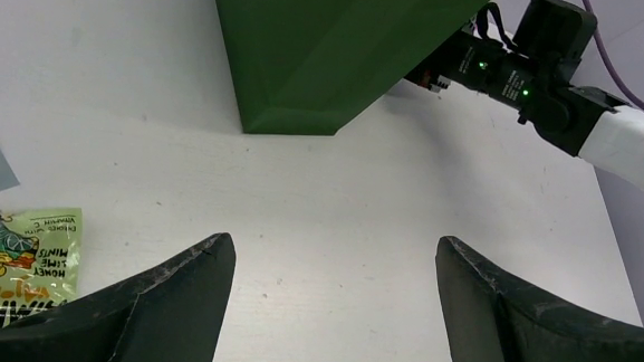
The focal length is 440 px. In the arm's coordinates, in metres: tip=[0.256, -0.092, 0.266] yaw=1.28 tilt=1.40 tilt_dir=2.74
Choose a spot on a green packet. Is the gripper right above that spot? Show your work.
Green packet: at (39, 257)
Spot straight below the gripper: (164, 341)
Error right in the image ≈ -0.096 m
Error up in the image ≈ 0.044 m
Image right, in the arm's axes = (cos(yaw), sin(yaw)) = (cos(1.28), sin(1.28)) = (0.287, 0.958)
Image up, in the arm's axes = (-sin(yaw), cos(yaw)) = (-0.958, 0.287)
Move = error right × image right + error up × image up = -0.096 × (0.287, 0.958) + 0.044 × (-0.958, 0.287) = (-0.070, -0.079) m
New position = tip + move = (0.256, -0.092) + (-0.070, -0.079) = (0.186, -0.171) m
Length of the move = √((-0.070)² + (-0.079)²) = 0.106 m
Lined up (within 0.02 m)? 0.106 ≥ 0.02, so no
